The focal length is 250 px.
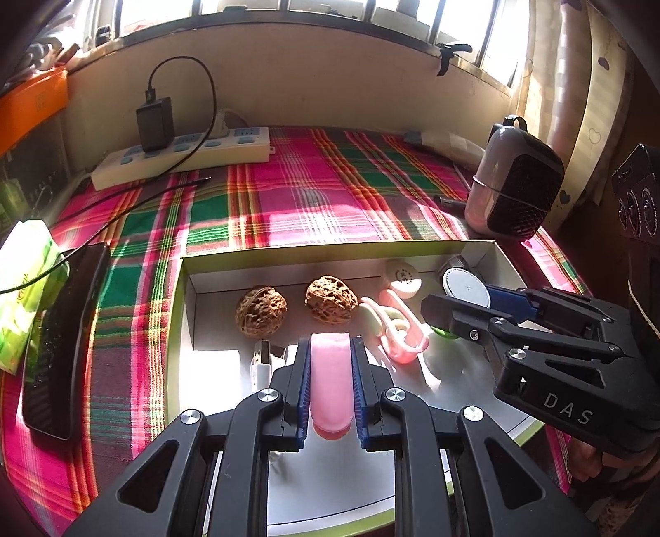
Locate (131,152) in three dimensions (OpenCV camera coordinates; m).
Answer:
(-0.273, -0.177, 0.236)

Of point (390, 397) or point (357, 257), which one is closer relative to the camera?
point (390, 397)

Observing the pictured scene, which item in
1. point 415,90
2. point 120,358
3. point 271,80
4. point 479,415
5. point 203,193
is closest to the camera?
point 479,415

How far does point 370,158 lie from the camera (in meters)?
0.34

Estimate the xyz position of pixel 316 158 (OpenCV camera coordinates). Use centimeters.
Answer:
(-1.8, -16.1, 30.7)

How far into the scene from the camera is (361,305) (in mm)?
151

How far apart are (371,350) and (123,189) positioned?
12.84 inches

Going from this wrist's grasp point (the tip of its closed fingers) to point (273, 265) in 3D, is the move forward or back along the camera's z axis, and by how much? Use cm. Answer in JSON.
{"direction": "forward", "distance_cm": 1.9}

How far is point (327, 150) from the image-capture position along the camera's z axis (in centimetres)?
32.8

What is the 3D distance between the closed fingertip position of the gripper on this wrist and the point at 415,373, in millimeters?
58

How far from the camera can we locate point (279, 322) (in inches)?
5.29

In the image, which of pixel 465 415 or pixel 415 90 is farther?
pixel 415 90

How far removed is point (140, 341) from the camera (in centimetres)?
12.5

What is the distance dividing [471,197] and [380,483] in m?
0.27

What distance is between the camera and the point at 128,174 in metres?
0.22

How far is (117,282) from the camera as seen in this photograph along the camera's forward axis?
5.74 inches

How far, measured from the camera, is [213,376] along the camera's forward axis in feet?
0.40

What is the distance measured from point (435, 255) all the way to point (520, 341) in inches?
4.41

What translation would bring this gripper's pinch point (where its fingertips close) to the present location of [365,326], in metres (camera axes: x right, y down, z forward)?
(0.023, -0.006, 0.026)

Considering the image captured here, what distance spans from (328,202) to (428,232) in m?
0.10

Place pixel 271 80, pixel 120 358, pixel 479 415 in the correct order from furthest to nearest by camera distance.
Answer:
pixel 271 80 > pixel 120 358 > pixel 479 415

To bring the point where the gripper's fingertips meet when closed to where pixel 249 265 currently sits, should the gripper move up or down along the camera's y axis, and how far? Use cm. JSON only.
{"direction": "up", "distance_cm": 4.4}

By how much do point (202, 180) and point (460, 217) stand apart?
298 mm

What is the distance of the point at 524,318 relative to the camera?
0.12 metres

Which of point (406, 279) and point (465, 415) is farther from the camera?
point (406, 279)

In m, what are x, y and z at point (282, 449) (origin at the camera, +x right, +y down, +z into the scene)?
(-0.015, 0.052, 0.066)

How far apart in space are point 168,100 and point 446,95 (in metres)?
0.50
